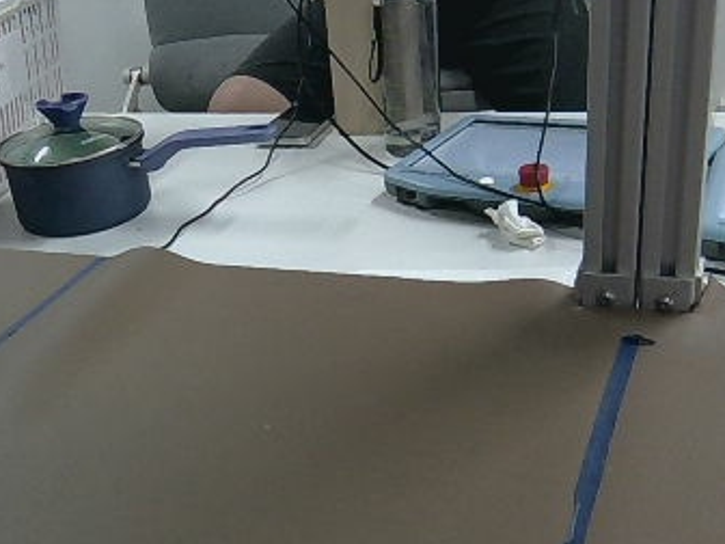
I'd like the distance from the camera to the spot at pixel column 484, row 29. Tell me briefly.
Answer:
Looks like 62.5 inches.
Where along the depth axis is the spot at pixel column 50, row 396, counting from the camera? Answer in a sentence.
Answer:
The camera is 23.3 inches from the spot at pixel column 50, row 396.
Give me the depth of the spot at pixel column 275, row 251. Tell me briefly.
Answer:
Estimated at 39.9 inches.
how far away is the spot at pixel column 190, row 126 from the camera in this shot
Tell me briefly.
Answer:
Around 56.4 inches.
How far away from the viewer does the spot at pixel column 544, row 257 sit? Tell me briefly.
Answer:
Roughly 37.0 inches.
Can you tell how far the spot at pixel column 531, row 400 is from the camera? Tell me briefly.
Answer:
21.6 inches.
